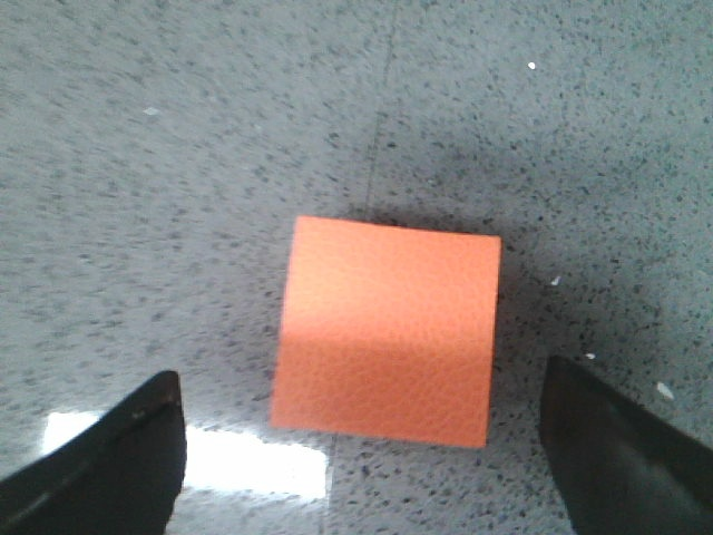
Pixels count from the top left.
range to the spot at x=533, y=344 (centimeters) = 21.6
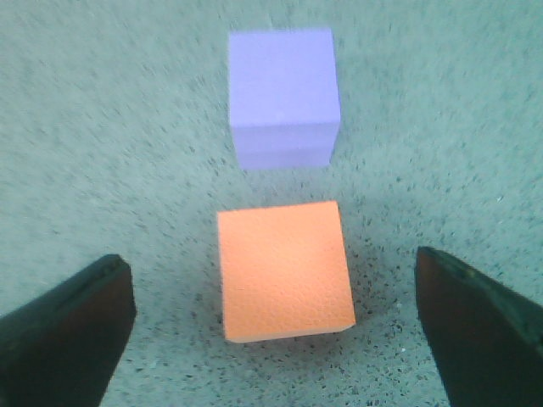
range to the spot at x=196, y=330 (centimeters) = 24.0
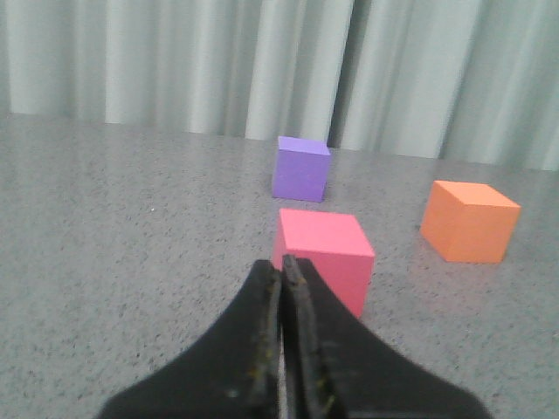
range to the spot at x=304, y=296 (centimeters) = 9.5
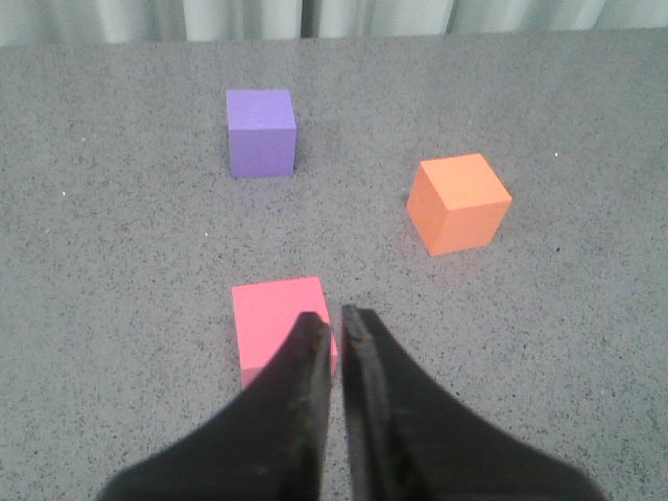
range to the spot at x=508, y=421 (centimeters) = 36.2
